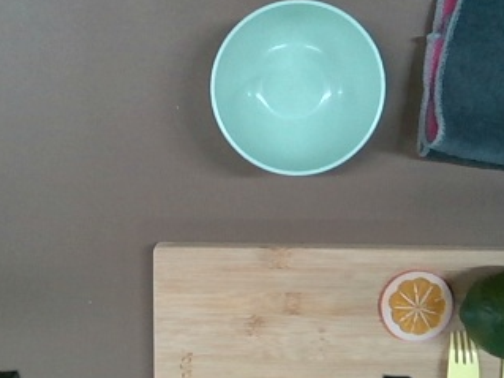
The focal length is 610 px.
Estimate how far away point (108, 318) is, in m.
0.50
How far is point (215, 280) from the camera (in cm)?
48.1
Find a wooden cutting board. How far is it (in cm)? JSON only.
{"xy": [277, 348], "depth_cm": 49.0}
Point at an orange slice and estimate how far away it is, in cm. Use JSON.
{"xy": [417, 301], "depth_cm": 47.9}
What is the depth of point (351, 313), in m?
0.48
